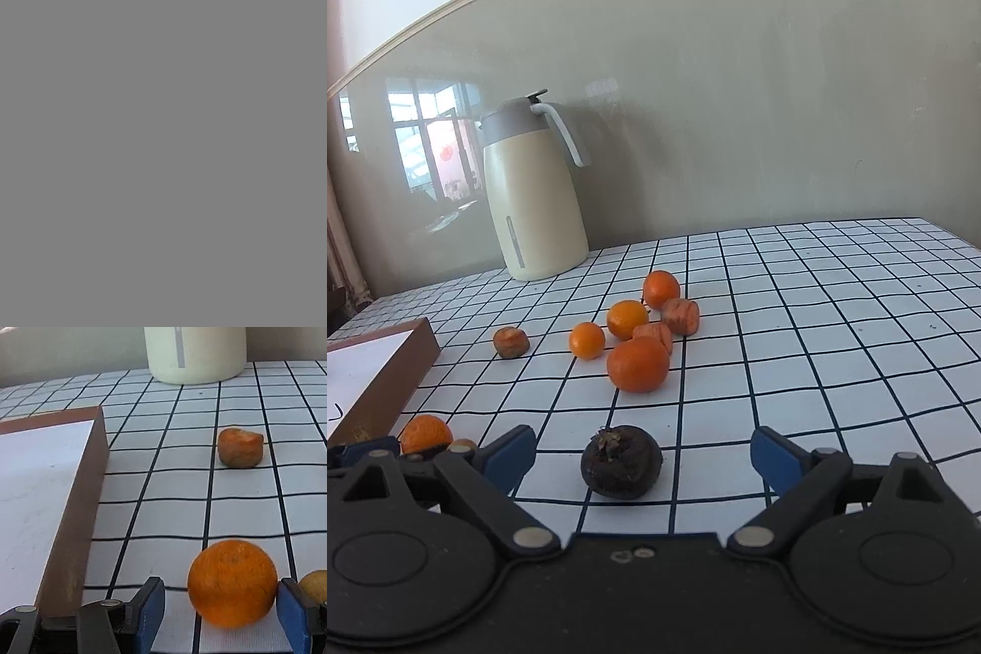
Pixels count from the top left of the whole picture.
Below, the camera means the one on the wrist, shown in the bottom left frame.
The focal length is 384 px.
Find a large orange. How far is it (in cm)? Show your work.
Position in the image: (232, 584)
Edge pixels: (189, 596), (276, 571)
Size in the image = √((276 - 189)² + (596 - 571)²) = 91 px
Actual size ≈ 3.6 cm
Distance = focal length · actual size / size in the image = 384 · 3.6 / 91 = 15.2 cm
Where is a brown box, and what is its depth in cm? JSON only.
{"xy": [77, 520], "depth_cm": 19.7}
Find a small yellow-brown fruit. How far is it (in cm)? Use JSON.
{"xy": [324, 587], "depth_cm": 14.4}
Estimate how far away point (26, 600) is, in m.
0.182
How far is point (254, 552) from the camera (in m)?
0.150
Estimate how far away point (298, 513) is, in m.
0.237
